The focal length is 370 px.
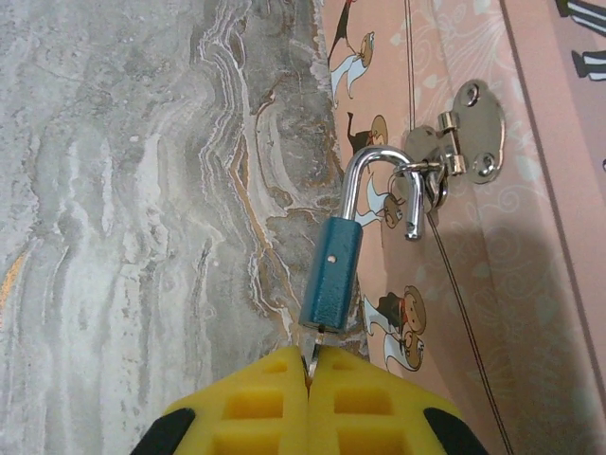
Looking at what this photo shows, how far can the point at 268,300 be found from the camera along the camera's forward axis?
133mm

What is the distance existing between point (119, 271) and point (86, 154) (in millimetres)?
42

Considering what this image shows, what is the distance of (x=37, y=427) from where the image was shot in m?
0.105

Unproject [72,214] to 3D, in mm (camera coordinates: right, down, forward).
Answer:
(-76, -4, 120)

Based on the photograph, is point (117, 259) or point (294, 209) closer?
point (117, 259)

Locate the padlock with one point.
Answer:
(331,272)

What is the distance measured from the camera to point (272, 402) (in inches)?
2.83

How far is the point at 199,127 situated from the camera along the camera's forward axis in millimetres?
140

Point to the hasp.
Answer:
(471,133)

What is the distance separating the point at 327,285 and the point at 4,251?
101 millimetres

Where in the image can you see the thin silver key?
(317,347)

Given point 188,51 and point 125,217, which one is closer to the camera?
point 125,217

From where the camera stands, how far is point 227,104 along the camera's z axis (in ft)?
0.477

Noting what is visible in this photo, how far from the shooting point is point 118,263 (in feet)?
0.397

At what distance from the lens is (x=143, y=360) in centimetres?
11.7

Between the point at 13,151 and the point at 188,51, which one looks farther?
the point at 188,51

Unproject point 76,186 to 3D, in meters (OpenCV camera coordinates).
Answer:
(-0.076, -0.014, 0.122)

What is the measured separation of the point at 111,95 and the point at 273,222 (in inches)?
2.93

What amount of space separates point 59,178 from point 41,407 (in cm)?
7.0

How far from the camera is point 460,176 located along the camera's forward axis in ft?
0.283

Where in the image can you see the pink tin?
[530,285]
